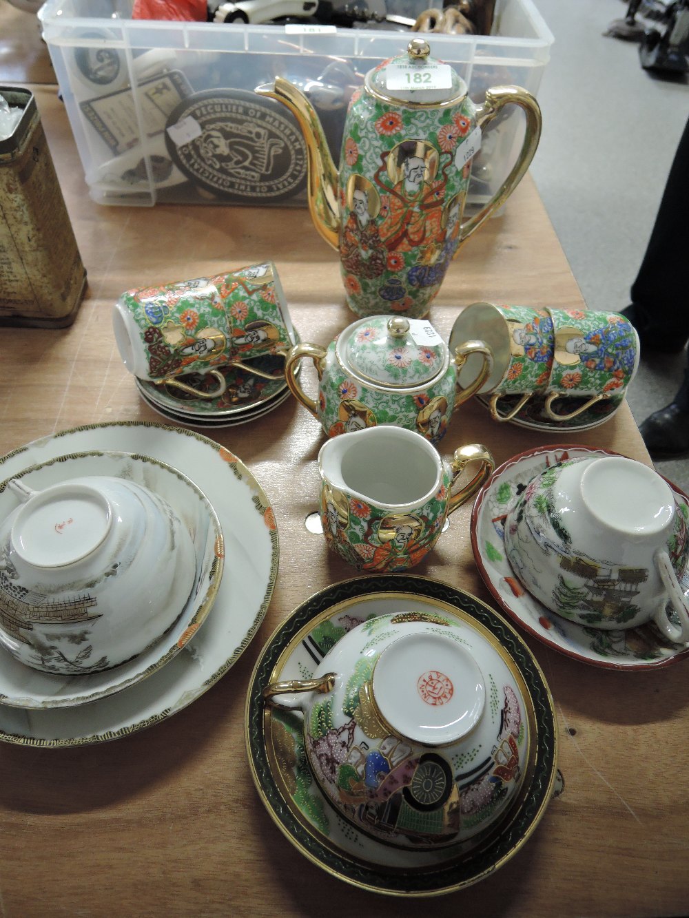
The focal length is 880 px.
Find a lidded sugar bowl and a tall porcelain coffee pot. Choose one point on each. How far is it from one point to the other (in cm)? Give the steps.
Lidded sugar bowl: at (386, 377), depth ≈ 49.0 cm
Tall porcelain coffee pot: at (402, 175), depth ≈ 51.9 cm
Offset in the image plane ≈ 12.2 cm
Depth offset = 51.9 - 49.0 = 2.9 cm
Distance = √(offset in the image plane² + depth offset²) = √(12.2² + 2.9²) = 12.5 cm
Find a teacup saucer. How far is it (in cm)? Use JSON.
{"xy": [300, 783], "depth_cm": 42.1}
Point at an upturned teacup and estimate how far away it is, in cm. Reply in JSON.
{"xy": [415, 728], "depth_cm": 37.4}
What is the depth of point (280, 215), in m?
0.730
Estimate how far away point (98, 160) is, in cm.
70.6
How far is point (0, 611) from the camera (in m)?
0.421
